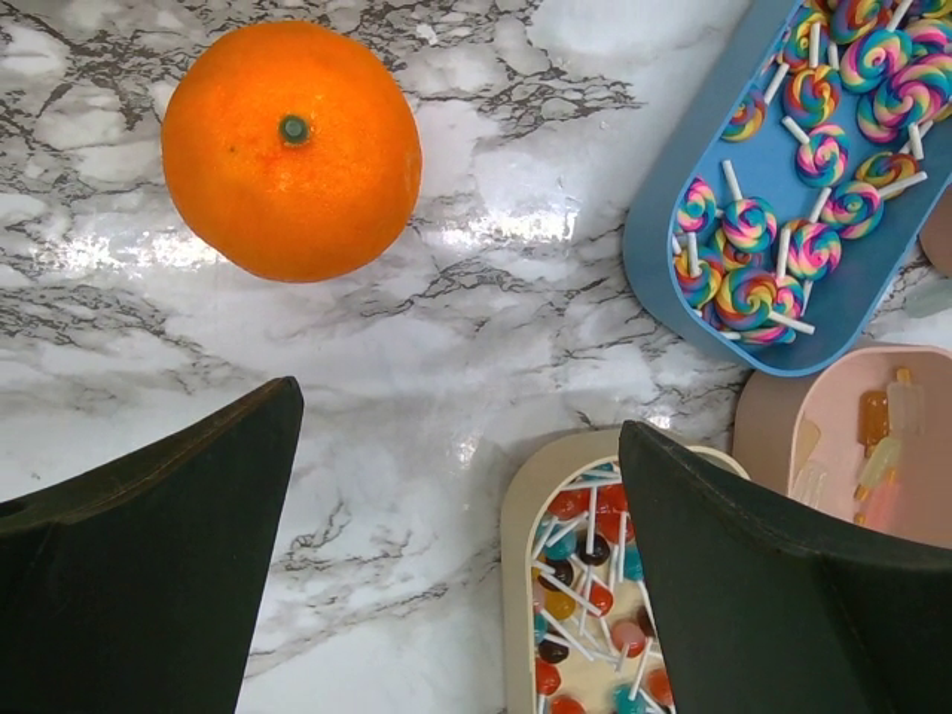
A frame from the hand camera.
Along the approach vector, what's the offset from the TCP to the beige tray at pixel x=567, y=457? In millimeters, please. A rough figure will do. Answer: 37
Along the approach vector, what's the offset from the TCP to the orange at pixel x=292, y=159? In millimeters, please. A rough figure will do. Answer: 55
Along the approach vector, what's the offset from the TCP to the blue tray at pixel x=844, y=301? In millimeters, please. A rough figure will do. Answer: 97
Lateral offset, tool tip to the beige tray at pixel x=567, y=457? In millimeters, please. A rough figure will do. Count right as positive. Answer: 40
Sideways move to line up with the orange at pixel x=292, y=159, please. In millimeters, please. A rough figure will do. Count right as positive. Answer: -42
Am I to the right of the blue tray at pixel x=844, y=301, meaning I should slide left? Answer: No
